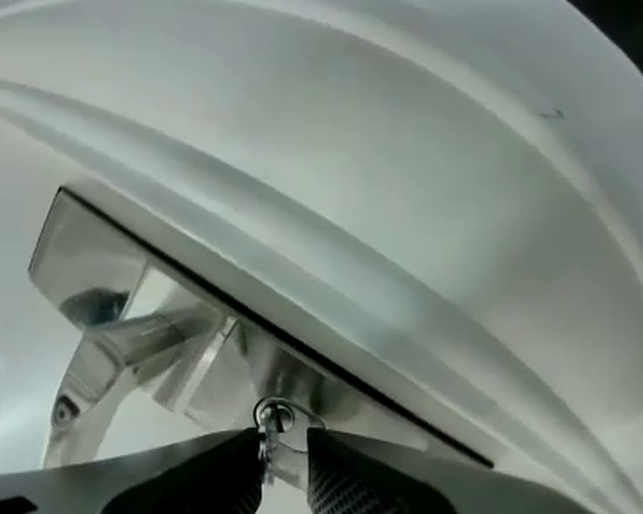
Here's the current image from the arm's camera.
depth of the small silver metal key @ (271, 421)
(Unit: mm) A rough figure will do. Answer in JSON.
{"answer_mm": 109}

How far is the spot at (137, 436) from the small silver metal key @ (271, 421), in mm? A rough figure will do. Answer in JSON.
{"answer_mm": 96}

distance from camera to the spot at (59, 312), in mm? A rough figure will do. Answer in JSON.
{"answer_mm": 115}

